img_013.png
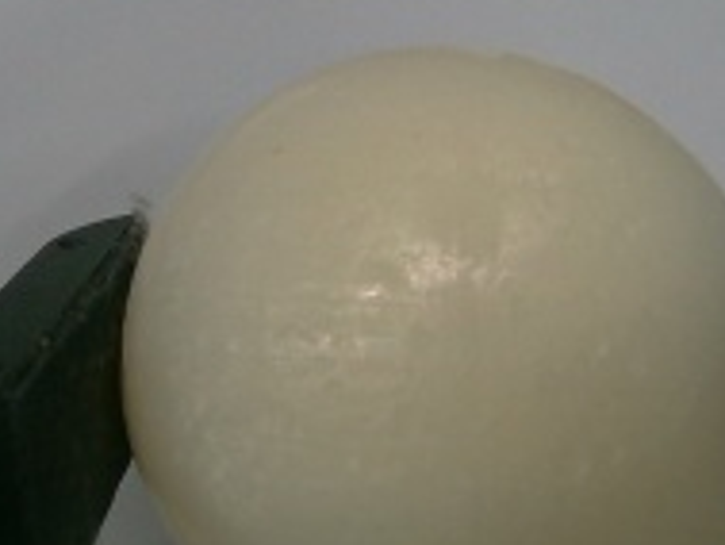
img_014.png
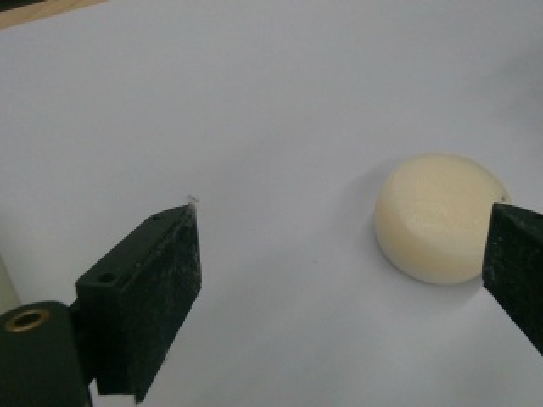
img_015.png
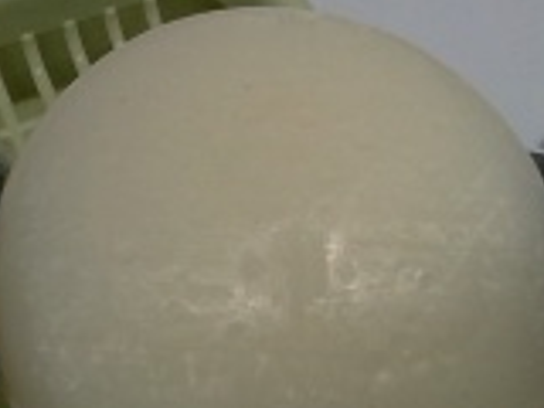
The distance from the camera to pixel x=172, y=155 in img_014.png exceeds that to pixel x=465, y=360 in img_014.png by 0.073 m.
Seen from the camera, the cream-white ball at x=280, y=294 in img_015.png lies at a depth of 0.069 m.
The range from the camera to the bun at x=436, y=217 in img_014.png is 0.164 m.
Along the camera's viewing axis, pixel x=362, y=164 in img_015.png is 0.075 m out.
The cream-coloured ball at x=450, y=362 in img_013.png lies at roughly 0.069 m from the camera.
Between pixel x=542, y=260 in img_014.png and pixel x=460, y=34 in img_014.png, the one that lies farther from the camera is pixel x=460, y=34 in img_014.png.
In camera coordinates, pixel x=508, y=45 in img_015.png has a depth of 0.184 m.
